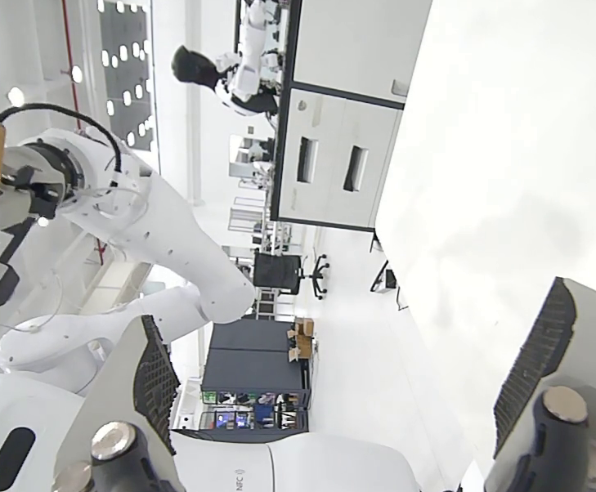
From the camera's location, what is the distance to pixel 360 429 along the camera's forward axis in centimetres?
318.3

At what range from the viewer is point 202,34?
6.102 meters

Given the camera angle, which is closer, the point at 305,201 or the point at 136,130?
the point at 305,201

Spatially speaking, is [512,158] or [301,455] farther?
[301,455]

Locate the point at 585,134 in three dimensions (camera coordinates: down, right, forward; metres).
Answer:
(-0.092, 0.225, 0.287)

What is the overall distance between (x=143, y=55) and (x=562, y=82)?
264.33 inches

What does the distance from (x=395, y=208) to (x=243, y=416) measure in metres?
5.236

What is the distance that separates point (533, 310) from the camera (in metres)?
0.319

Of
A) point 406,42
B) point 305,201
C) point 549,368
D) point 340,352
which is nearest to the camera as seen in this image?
point 549,368

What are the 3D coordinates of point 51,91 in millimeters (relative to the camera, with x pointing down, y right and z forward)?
(-1939, -3117, 5640)

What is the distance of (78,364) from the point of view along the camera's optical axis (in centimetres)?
59.5

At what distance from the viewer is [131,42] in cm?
601.8

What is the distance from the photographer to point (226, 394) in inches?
209.63

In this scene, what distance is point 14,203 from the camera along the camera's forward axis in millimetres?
304

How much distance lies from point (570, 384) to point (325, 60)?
0.971 m

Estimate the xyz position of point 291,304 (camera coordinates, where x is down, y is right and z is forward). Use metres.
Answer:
(0.864, -0.155, 5.793)

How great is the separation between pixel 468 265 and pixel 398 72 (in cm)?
65.5

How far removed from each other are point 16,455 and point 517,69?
63.8 cm

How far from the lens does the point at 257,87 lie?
2066 mm

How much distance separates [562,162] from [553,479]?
333 mm

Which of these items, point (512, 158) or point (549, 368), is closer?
point (549, 368)

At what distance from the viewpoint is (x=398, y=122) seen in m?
1.001

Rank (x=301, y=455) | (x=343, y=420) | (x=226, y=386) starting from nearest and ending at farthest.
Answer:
(x=301, y=455) → (x=343, y=420) → (x=226, y=386)
